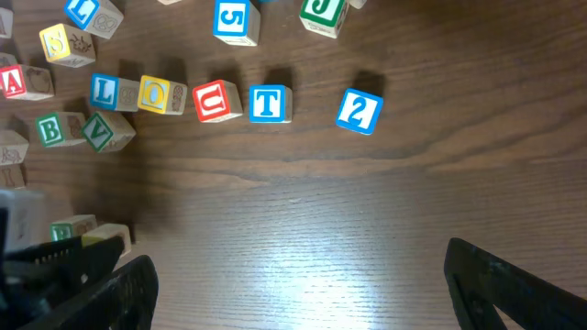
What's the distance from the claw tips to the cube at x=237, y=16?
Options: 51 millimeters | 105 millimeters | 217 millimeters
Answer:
217 millimeters
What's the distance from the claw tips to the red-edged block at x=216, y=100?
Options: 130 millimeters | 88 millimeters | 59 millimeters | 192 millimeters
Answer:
192 millimeters
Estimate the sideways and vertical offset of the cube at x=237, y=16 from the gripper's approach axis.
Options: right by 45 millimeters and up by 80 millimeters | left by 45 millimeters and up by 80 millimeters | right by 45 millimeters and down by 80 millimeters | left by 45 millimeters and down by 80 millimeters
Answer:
left by 45 millimeters and up by 80 millimeters
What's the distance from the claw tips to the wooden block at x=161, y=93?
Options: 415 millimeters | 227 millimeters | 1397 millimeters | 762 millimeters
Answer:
227 millimeters
